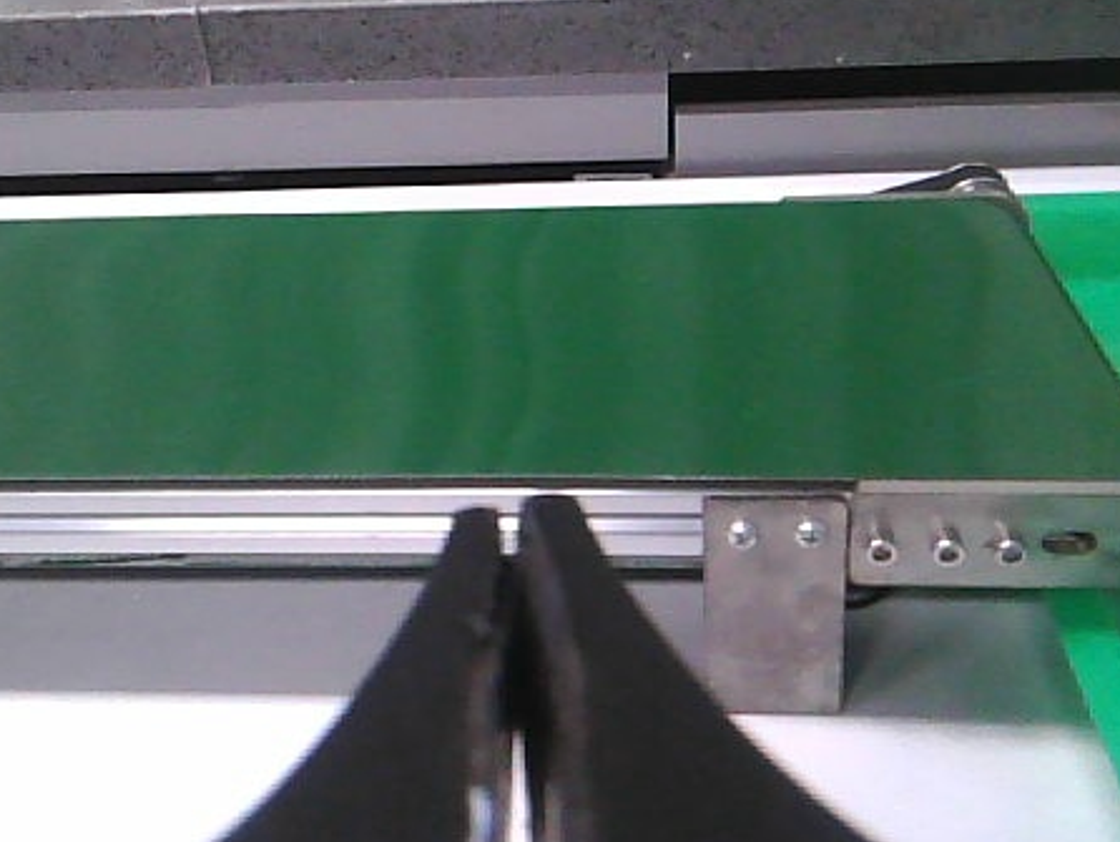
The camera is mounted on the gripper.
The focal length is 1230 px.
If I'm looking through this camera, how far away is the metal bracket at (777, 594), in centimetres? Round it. 30 centimetres
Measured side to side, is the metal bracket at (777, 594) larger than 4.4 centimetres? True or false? false
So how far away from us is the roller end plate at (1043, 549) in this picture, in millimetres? 286 millimetres
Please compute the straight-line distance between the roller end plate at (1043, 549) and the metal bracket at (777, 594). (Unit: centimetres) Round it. 6 centimetres
